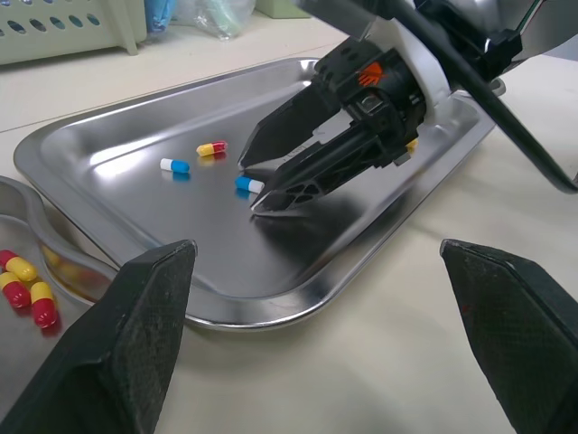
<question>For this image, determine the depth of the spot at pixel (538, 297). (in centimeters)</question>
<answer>6.5 centimeters</answer>
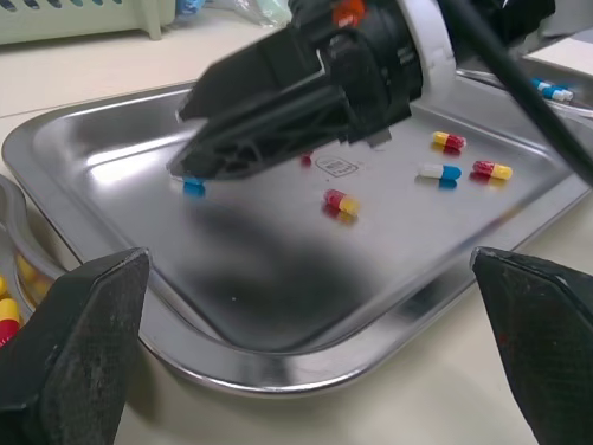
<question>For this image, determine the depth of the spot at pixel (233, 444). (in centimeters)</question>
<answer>12.6 centimeters</answer>
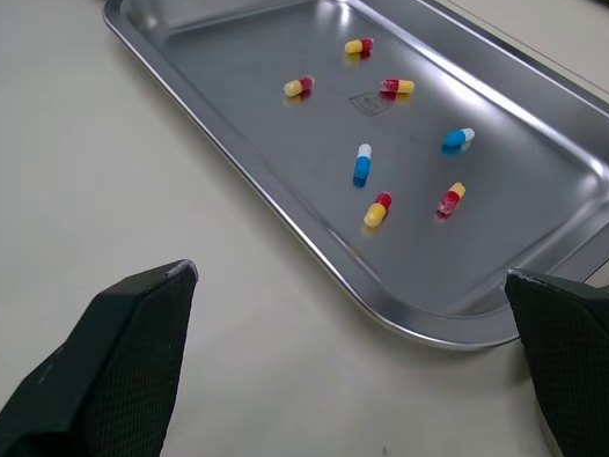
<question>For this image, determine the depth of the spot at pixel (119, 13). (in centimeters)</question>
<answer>27.9 centimeters</answer>
